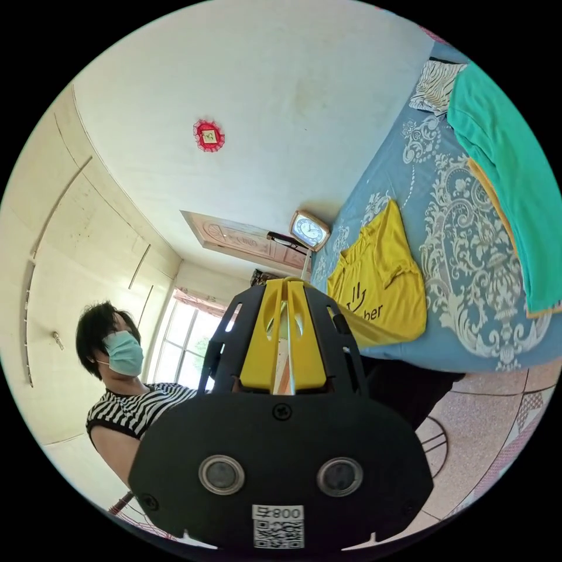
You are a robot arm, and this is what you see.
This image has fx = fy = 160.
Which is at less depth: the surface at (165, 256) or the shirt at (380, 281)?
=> shirt at (380, 281)
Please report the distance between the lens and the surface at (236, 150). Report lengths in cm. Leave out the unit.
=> 99.5
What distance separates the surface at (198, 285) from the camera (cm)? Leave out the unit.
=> 400.6
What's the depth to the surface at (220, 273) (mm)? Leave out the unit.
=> 4148
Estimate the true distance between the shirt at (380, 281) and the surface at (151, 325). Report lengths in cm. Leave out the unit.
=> 486.2
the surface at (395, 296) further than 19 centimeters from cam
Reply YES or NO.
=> YES
